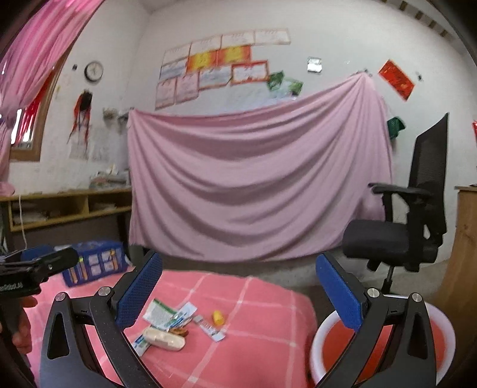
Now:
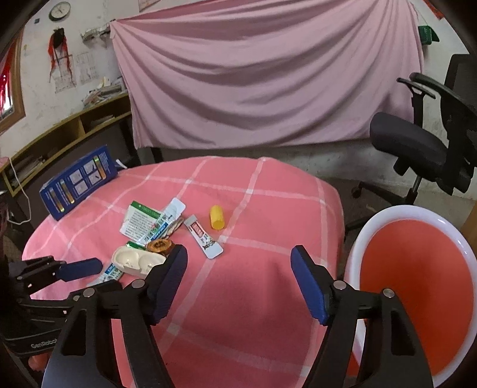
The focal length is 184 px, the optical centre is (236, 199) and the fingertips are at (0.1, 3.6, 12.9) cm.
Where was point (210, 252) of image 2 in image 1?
[215, 337]
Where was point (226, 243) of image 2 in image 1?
[226, 333]
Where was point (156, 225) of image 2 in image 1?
[174, 318]
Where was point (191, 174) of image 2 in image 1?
[194, 286]
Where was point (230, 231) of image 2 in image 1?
[228, 326]
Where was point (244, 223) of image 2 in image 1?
[237, 321]
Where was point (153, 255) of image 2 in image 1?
[174, 336]
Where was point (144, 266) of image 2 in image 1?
[169, 341]
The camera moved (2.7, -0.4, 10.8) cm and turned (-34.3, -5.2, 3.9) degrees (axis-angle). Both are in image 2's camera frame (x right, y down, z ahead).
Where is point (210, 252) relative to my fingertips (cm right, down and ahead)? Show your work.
Same point in image 1: (215, 337)
Lens distortion: too large to triangulate
Depth: about 16.9 cm
Right of the camera: about -2.5 cm
Down from the camera: about 5.0 cm
Offset = (right, down, depth) - fingertips = (-2.5, 5.0, 16.9) - (0.1, 3.6, 12.9) = (-2.6, 1.4, 4.0) cm
Between the fingers? no
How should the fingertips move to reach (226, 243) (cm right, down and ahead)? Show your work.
Same point in image 1: (226, 333)
Lens distortion: too large to triangulate
Depth: about 17.9 cm
Right of the camera = (x - centre x) * depth / focal length = (226 - 236) * 17.9 / 184 = -1.0 cm
Down from the camera = (y - centre y) * depth / focal length = (243 - 199) * 17.9 / 184 = 4.3 cm
Offset = (right, down, depth) - fingertips = (-1.0, 4.3, 17.9) - (0.1, 3.6, 12.9) = (-1.1, 0.7, 5.0) cm
Between the fingers? no
